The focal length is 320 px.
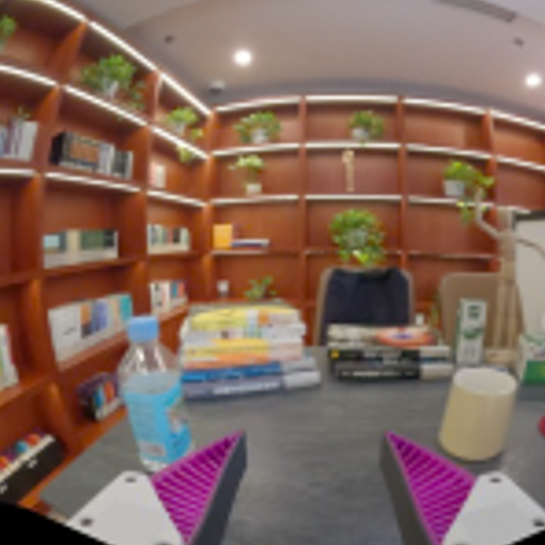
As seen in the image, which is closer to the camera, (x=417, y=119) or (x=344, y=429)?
(x=344, y=429)

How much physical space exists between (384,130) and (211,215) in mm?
1661

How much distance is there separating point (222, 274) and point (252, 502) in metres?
2.737

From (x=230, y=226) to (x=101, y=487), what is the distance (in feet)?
8.554

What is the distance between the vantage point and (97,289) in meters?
1.787

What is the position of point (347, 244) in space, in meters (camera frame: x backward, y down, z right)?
(-2.398, -0.217, 0.567)

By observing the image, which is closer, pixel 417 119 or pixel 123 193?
pixel 123 193

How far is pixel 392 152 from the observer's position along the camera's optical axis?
2430 millimetres

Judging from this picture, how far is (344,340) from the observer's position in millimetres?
605

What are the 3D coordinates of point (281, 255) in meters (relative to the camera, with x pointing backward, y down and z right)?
(-2.789, -0.146, 0.076)

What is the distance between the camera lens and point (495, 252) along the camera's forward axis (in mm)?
2234

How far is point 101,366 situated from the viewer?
5.742 feet

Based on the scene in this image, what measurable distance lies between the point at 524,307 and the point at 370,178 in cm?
168.4

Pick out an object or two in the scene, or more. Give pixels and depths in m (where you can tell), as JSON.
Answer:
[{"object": "clear plastic water bottle", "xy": [156, 395]}, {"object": "grey table", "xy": [311, 451], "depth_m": 0.328}, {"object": "potted plant", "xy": [359, 241], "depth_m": 2.377}, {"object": "cream-coloured cup", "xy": [476, 414], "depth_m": 0.259}]

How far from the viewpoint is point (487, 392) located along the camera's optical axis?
254mm

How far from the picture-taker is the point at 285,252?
2.732 meters

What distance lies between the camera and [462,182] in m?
2.143

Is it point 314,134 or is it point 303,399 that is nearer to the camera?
point 303,399
